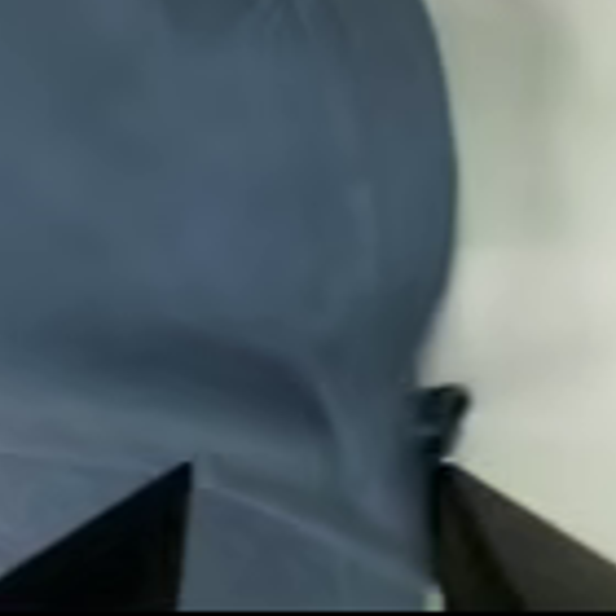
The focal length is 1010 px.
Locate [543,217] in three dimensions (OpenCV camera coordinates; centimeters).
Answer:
(4.1, -1.6, 17.8)

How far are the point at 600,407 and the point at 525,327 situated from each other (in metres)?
0.022

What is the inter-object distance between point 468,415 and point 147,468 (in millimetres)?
88

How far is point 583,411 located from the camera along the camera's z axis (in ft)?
0.649

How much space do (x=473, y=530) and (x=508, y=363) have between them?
0.142 ft

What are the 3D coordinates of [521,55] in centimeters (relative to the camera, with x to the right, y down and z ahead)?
(3.5, -4.1, 16.3)

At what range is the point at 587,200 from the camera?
0.172 metres

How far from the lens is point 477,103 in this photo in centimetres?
17.1

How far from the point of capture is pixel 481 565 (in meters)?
0.161

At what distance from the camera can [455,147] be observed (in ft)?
0.584

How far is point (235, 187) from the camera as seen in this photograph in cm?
20.1

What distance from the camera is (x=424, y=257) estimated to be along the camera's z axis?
193 mm

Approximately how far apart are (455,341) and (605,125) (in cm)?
5.4

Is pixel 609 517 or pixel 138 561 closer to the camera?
pixel 138 561

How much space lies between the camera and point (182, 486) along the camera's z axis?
0.597ft

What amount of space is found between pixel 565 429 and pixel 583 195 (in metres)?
0.053

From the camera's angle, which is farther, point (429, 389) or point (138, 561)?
point (429, 389)

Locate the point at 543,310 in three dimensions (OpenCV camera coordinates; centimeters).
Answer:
(4.4, 0.0, 18.8)

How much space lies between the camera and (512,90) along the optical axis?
16.7 cm

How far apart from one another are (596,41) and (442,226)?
0.045 metres
